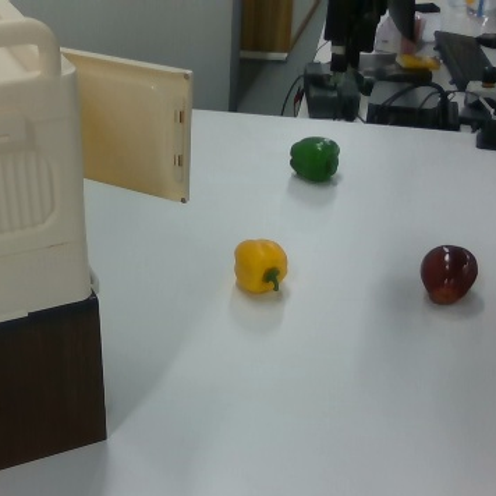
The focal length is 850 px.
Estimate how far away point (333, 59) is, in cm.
113.8
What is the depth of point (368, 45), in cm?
120.3
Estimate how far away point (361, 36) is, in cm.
120.3
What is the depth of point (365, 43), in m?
1.205
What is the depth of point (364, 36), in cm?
120.1
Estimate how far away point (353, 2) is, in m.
1.101
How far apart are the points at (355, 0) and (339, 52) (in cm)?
6.6
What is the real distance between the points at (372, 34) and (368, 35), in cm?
0.6
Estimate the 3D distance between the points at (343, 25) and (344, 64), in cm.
6.2
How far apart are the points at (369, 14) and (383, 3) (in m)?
0.023
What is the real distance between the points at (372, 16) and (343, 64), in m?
0.095
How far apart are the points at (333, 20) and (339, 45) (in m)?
0.039
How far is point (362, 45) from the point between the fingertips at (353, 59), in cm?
4.4
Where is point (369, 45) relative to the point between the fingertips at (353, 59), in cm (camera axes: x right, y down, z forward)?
2.9, -2.6, 2.0
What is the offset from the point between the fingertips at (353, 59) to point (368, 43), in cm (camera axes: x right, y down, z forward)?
2.7, -2.8, 2.0
